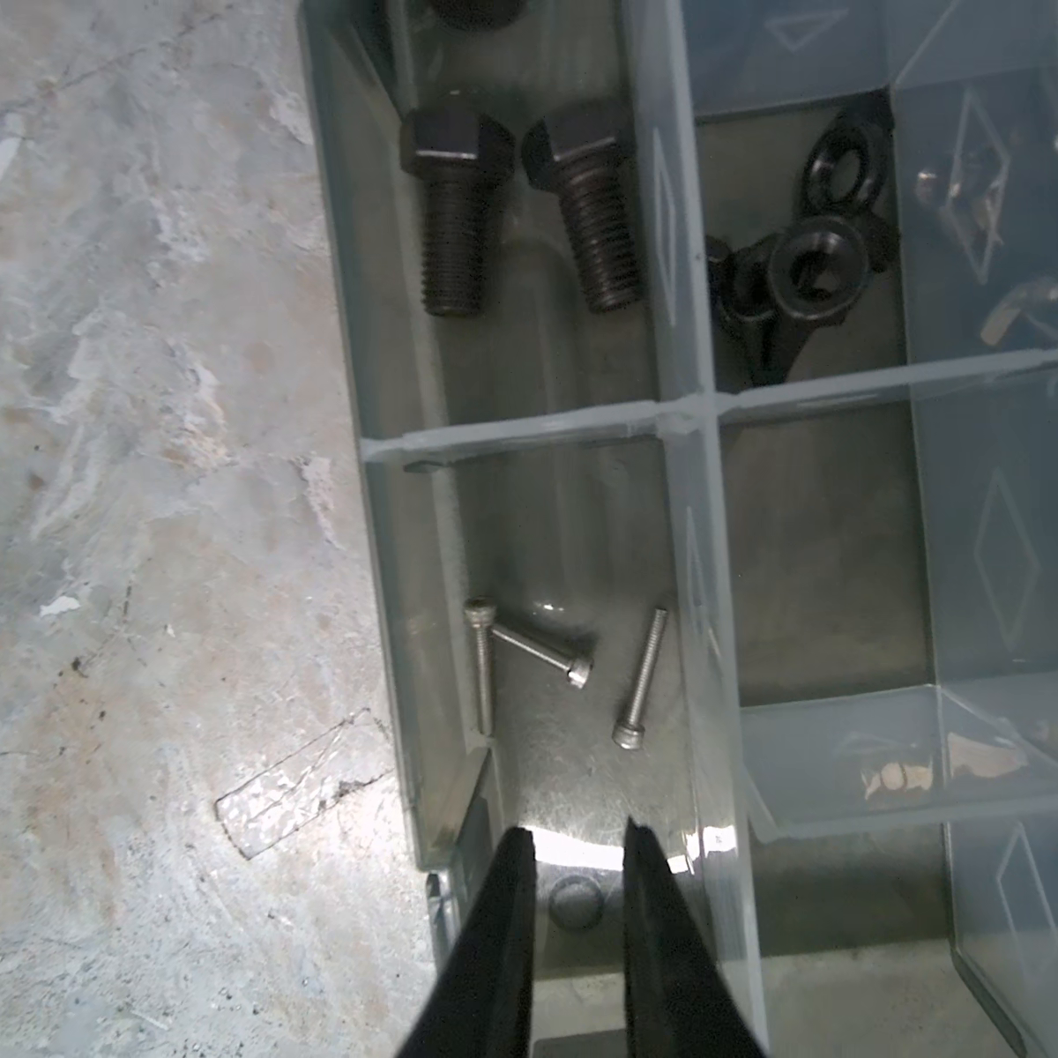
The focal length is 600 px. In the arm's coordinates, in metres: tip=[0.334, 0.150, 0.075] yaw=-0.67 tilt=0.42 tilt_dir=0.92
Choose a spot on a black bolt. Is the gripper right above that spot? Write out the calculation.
Black bolt: at (577, 148)
Going straight down, the gripper lands at: (565, 709)
Error right in the image ≈ 0.002 m
Error up in the image ≈ 0.128 m
Image right, in the arm's axes = (cos(yaw), sin(yaw)) = (cos(-0.67), sin(-0.67)) = (0.784, -0.621)
Image up, in the arm's axes = (-sin(yaw), cos(yaw)) = (0.621, 0.784)
Move = error right · image right + error up · image up = 0.002 · (0.784, -0.621) + 0.128 · (0.621, 0.784) = (0.081, 0.099) m
Goal = tip + move = (0.334, 0.150) + (0.081, 0.099) = (0.415, 0.249) m
Length of the move = √(0.081² + 0.099²) = 0.128 m
Lined up (within 0.02 m)? 0.128 ≥ 0.02, so no
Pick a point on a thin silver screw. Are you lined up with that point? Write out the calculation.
Thin silver screw: at (482, 611)
Going straight down, the gripper lands at: (565, 709)
Error right in the image ≈ -0.022 m
Error up in the image ≈ 0.026 m
Image right, in the arm's axes = (cos(yaw), sin(yaw)) = (cos(-0.67), sin(-0.67)) = (0.784, -0.621)
Image up, in the arm's axes = (-sin(yaw), cos(yaw)) = (0.621, 0.784)
Move = error right · image right + error up · image up = -0.022 · (0.784, -0.621) + 0.026 · (0.621, 0.784) = (-0.001, 0.034) m
Goal = tip + move = (0.334, 0.150) + (-0.001, 0.034) = (0.333, 0.184) m
Length of the move = √((-0.001)² + 0.034²) = 0.034 m
Lined up (within 0.02 m)? 0.034 ≥ 0.02, so no
